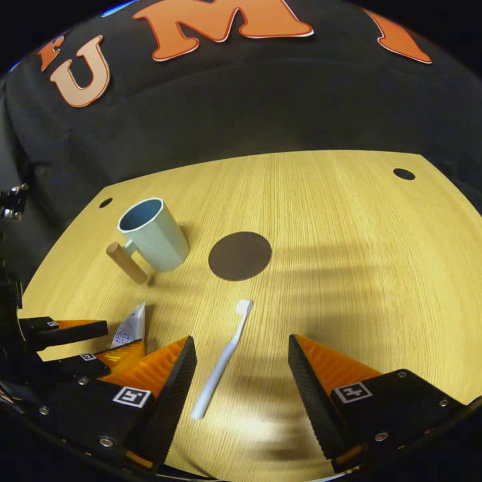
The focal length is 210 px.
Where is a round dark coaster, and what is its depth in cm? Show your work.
Pixel: (239, 256)
Opposite edges: (209, 264), (271, 248)
Size in pixels = √((271 - 209)² + (264 - 248)²) = 64 px
Actual size ≈ 9.5 cm
Depth = focal length × actual size / size in pixels = 210 × 9.5 / 64 = 31.2 cm
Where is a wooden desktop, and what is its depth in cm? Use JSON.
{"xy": [375, 268], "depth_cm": 24.1}
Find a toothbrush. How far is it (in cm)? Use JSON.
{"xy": [222, 361], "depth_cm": 20.6}
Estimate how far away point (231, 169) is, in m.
0.518
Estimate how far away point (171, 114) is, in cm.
44.4
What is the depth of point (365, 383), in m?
0.061
